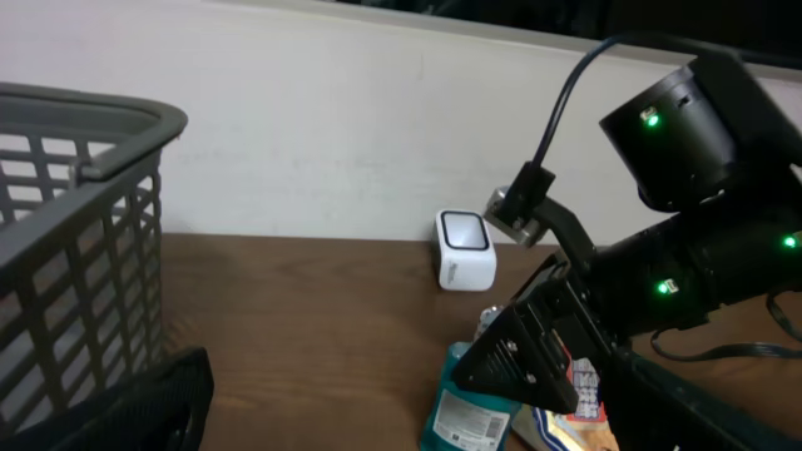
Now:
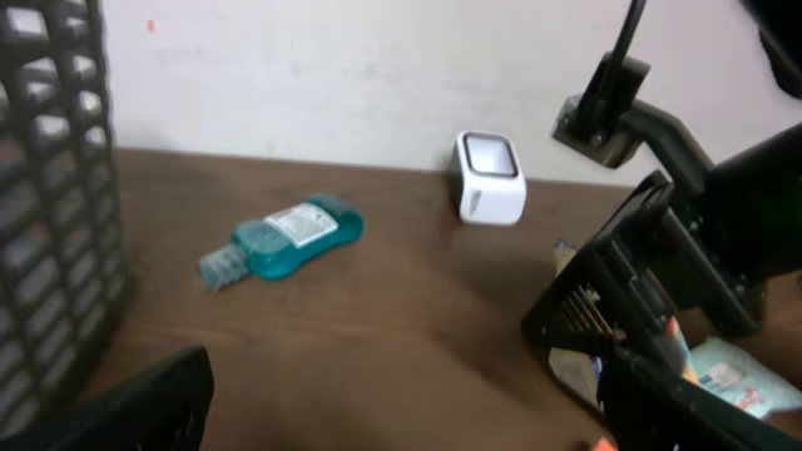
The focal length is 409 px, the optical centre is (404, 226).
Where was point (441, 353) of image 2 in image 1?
[419, 411]
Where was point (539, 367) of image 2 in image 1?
hidden
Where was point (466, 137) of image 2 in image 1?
[444, 214]
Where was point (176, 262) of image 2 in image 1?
[198, 337]
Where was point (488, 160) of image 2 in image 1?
[462, 236]
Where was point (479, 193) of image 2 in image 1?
[455, 265]
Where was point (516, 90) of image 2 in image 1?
[486, 172]
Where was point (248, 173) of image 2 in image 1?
[257, 251]
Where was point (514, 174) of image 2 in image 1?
[485, 247]
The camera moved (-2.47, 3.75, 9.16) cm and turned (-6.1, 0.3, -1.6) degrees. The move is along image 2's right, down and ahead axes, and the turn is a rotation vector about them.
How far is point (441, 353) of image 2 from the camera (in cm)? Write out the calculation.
In image 1: (419, 411)
Lens distortion: small
Without the rotation = (419, 411) rotated by (6.1, -0.3, 1.6) degrees = (412, 361)
Parallax in x = 412 - 441 = -29 px
Pixels from centre = 412 - 404 = 8 px
Depth = (focal length × move right - pixels from centre × move ahead) / parallax = (409 × (-2.47) - 8 × 9.16) / (-29) = (-1010.23 - 73.28) / (-29) = -1083.51 / (-29) = 37.4 cm
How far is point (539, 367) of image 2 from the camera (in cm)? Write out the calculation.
In image 1: hidden, so can't triangulate
Depth ≈ 36.6 cm
